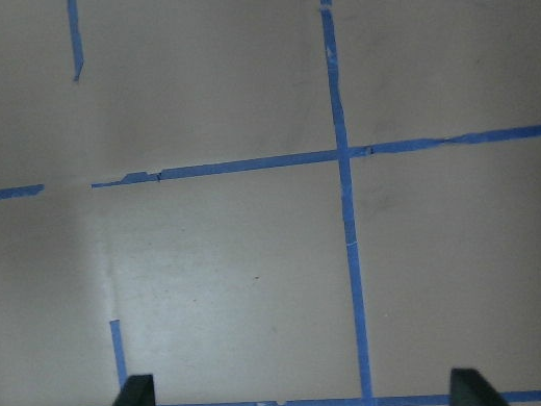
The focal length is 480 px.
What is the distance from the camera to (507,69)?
423 millimetres

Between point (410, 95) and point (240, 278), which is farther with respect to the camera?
point (240, 278)

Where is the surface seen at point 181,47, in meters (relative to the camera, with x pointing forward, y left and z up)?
(0.460, 0.084, 0.148)

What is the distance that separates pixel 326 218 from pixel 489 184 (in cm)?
14.7

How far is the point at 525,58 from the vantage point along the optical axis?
0.420m

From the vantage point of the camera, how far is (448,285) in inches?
17.58

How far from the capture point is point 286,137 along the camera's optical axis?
0.454 metres

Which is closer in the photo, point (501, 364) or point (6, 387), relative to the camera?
point (501, 364)

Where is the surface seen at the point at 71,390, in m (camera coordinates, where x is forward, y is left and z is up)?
(0.509, 0.212, -0.200)

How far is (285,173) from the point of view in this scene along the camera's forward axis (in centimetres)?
45.7

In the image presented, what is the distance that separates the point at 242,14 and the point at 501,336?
380 millimetres

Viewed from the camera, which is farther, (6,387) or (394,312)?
(6,387)

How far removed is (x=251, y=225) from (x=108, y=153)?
15.9cm

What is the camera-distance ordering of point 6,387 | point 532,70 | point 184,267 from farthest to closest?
point 6,387 → point 184,267 → point 532,70

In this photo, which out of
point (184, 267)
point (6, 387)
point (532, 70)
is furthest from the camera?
point (6, 387)

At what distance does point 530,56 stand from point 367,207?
0.619ft

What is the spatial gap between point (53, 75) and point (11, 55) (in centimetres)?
4.9

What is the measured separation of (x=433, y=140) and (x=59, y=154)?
362 millimetres

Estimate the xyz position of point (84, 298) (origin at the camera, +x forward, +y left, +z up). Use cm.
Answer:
(49.7, 19.2, -9.9)

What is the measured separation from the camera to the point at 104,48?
47.0cm

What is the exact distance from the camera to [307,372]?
0.472 meters

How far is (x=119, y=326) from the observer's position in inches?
19.47

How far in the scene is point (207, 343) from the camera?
48.3cm
